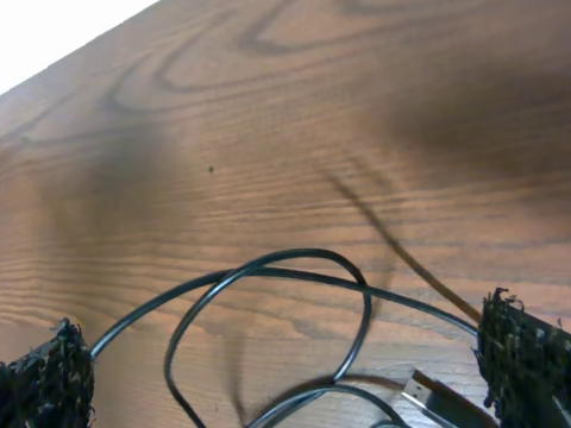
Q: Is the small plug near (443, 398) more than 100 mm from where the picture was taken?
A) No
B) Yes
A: B
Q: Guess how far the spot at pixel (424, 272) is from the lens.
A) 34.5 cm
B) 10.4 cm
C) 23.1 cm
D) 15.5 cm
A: C
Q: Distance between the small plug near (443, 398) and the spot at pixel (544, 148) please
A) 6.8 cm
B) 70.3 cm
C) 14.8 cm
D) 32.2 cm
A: C
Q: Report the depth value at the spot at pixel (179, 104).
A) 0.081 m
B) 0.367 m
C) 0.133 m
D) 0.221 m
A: B
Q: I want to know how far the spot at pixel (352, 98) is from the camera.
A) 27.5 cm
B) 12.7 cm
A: A
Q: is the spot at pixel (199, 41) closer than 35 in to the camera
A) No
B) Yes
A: B
